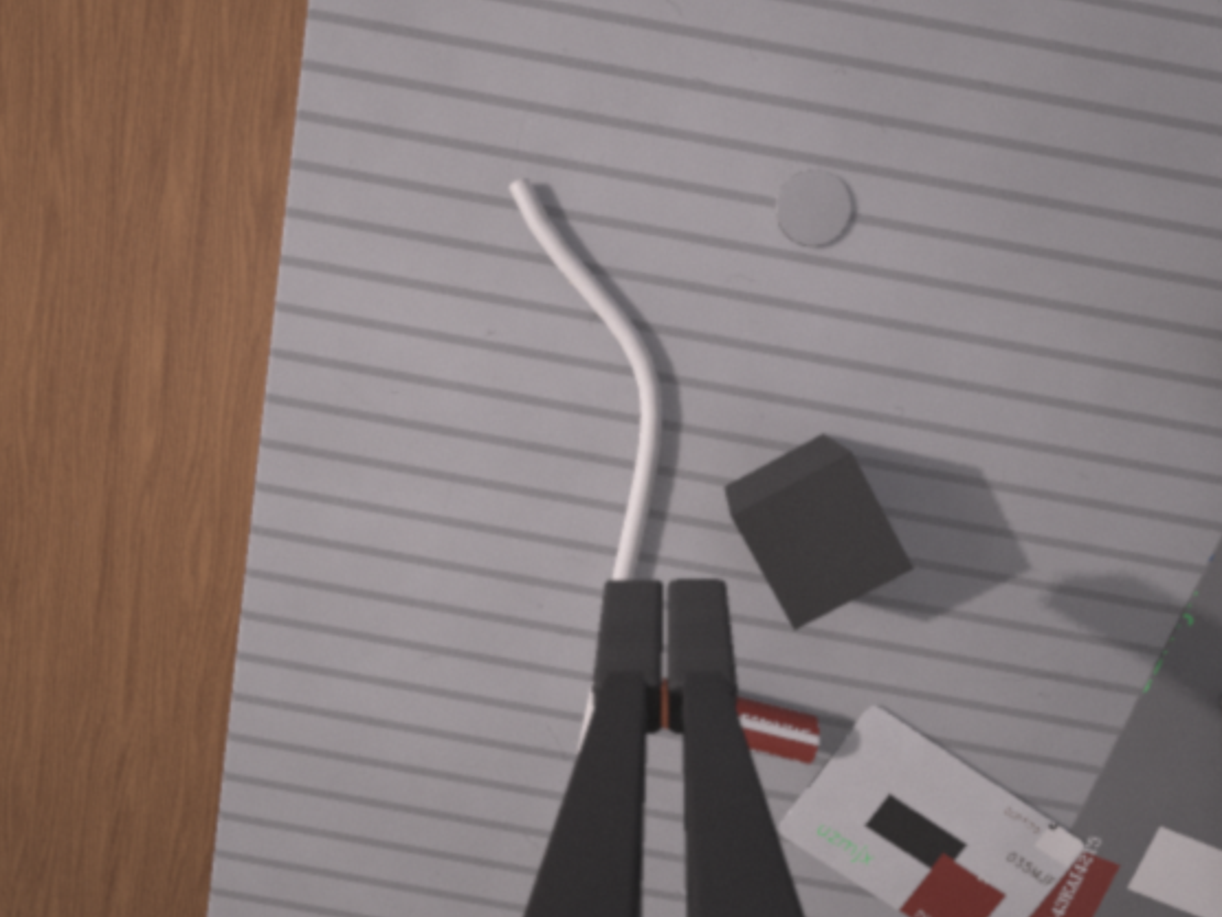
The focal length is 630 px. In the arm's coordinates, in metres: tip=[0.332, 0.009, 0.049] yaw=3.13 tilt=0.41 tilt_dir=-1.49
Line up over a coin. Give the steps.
Coin: at (812, 207)
Where the gripper would land: (677, 487)
Error right in the picture ≈ 0.039 m
Error up in the picture ≈ 0.084 m
Picture right, in the arm's axes = (cos(yaw), sin(yaw)) = (cos(3.13), sin(3.13)) = (-1.000, 0.012)
Picture up, in the arm's axes = (-sin(yaw), cos(yaw)) = (-0.012, -1.000)
Move = error right × picture right + error up × picture up = 0.039 × (-1.000, 0.012) + 0.084 × (-0.012, -1.000) = (-0.040, -0.084) m
New position = tip + move = (0.332, 0.009) + (-0.040, -0.084) = (0.292, -0.075) m
Length of the move = √((-0.040)² + (-0.084)²) = 0.093 m
Already lined up (within 0.02 m)? 0.093 ≥ 0.02, so no
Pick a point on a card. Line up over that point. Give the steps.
Card: at (928, 834)
Where the gripper would land: (677, 487)
Error right in the picture ≈ 0.082 m
Error up in the picture ≈ -0.114 m
Picture right, in the arm's axes = (cos(yaw), sin(yaw)) = (cos(3.13), sin(3.13)) = (-1.000, 0.012)
Picture up, in the arm's axes = (-sin(yaw), cos(yaw)) = (-0.012, -1.000)
Move = error right × picture right + error up × picture up = 0.082 × (-1.000, 0.012) + (-0.114) × (-0.012, -1.000) = (-0.081, 0.115) m
New position = tip + move = (0.332, 0.009) + (-0.081, 0.115) = (0.251, 0.124) m
Length of the move = √((-0.081)² + 0.115²) = 0.141 m
Already lined up (within 0.02 m)? 0.141 ≥ 0.02, so no
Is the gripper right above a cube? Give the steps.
Cube: at (816, 528)
Where the gripper would land: (677, 487)
Error right in the picture ≈ 0.036 m
Error up in the picture ≈ -0.003 m
Picture right, in the arm's axes = (cos(yaw), sin(yaw)) = (cos(3.13), sin(3.13)) = (-1.000, 0.012)
Picture up, in the arm's axes = (-sin(yaw), cos(yaw)) = (-0.012, -1.000)
Move = error right × picture right + error up × picture up = 0.036 × (-1.000, 0.012) + (-0.003) × (-0.012, -1.000) = (-0.036, 0.003) m
New position = tip + move = (0.332, 0.009) + (-0.036, 0.003) = (0.296, 0.012) m
Length of the move = √((-0.036)² + 0.003²) = 0.036 m
Lined up (within 0.02 m)? 0.036 ≥ 0.02, so no
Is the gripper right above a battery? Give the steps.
Battery: at (772, 728)
Where the gripper would land: (677, 487)
Error right in the picture ≈ 0.029 m
Error up in the picture ≈ -0.071 m
Picture right, in the arm's axes = (cos(yaw), sin(yaw)) = (cos(3.13), sin(3.13)) = (-1.000, 0.012)
Picture up, in the arm's axes = (-sin(yaw), cos(yaw)) = (-0.012, -1.000)
Move = error right × picture right + error up × picture up = 0.029 × (-1.000, 0.012) + (-0.071) × (-0.012, -1.000) = (-0.028, 0.071) m
New position = tip + move = (0.332, 0.009) + (-0.028, 0.071) = (0.304, 0.080) m
Length of the move = √((-0.028)² + 0.071²) = 0.076 m
Lined up (within 0.02 m)? 0.076 ≥ 0.02, so no
